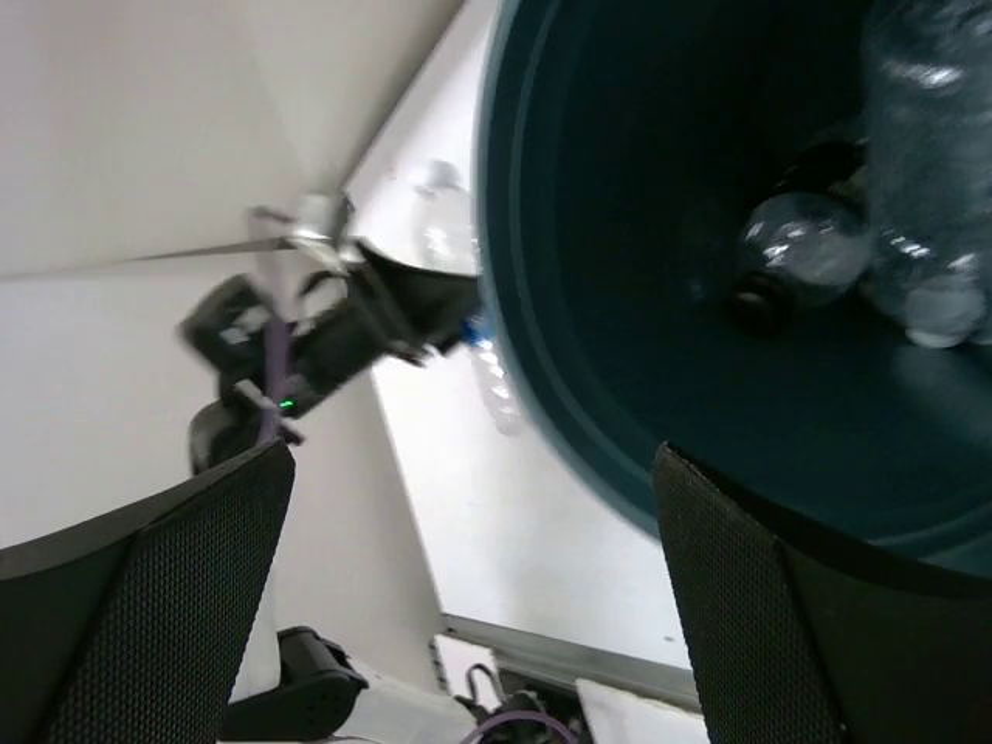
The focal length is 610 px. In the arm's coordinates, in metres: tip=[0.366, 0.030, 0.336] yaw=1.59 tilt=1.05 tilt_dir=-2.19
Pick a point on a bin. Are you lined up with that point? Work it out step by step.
Bin: pixel (642, 120)
Going straight down, the gripper lands at: (915, 314)
Error right in the image ≈ -0.089 m
Error up in the image ≈ 0.085 m
Image right, in the arm's axes = (cos(yaw), sin(yaw)) = (cos(1.59), sin(1.59)) = (-0.019, 1.000)
Image up, in the arm's axes = (-sin(yaw), cos(yaw)) = (-1.000, -0.019)
Move = error right × image right + error up × image up = -0.089 × (-0.019, 1.000) + 0.085 × (-1.000, -0.019) = (-0.083, -0.091) m
New position = tip + move = (0.366, 0.030) + (-0.083, -0.091) = (0.283, -0.061) m
Distance to move = √((-0.083)² + (-0.091)²) = 0.123 m
Lined up (within 0.02 m)? 0.123 ≥ 0.02, so no
